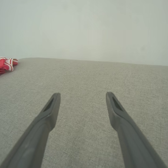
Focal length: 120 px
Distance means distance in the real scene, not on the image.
What's the distance between the point at (x=160, y=18) and the point at (x=91, y=112)?

427mm

Quick one: depth of the point at (x=100, y=133)?

154mm

Identify the one closer to the camera: the point at (x=160, y=18) or the point at (x=46, y=52).

the point at (x=160, y=18)

How much farther away does the point at (x=91, y=112) sit than the point at (x=166, y=147)?

65mm

What depth would a depth sensor at the camera report for the point at (x=154, y=101)?

186mm

What's the distance to the point at (x=129, y=56) from the camera position?

500mm

